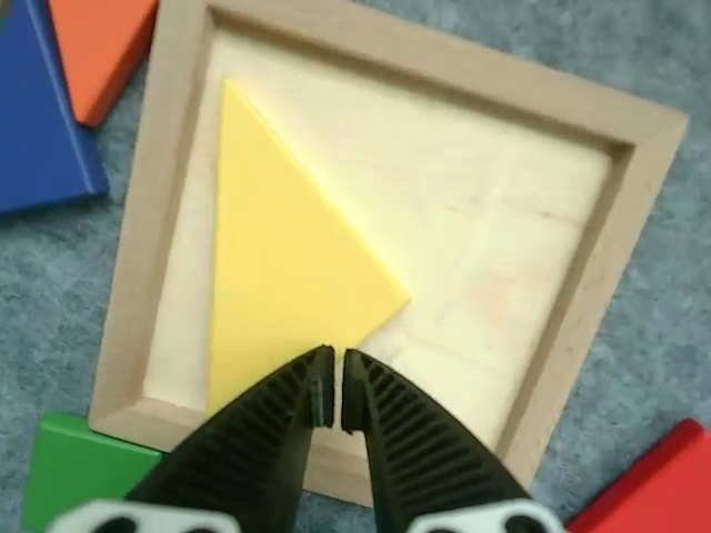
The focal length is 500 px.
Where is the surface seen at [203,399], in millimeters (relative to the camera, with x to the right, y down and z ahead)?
(-45, 37, 141)

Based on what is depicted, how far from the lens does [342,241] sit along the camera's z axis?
0.416 ft

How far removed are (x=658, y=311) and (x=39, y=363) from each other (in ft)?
0.554

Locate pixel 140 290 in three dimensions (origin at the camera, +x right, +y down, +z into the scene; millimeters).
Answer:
(-59, 6, 132)

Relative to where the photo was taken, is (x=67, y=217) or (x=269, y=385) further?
(x=67, y=217)

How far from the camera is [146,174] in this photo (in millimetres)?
125

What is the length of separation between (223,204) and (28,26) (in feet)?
0.190

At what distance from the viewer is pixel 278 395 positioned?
0.345 feet

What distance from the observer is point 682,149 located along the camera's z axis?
123 mm

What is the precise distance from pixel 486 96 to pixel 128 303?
0.105 metres

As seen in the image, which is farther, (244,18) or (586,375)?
(586,375)

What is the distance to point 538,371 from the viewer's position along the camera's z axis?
0.434ft

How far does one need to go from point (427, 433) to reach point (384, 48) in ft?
0.284

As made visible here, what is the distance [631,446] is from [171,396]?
130 mm

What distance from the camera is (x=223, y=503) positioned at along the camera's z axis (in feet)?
0.255

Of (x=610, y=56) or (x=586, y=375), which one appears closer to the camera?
(x=610, y=56)

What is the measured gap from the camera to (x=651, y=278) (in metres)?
0.131

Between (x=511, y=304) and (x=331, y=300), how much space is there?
0.156 feet

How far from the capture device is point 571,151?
12.3 centimetres

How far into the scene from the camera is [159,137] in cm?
12.3

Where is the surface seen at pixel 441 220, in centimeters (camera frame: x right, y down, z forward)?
(1.9, -1.2, 12.8)
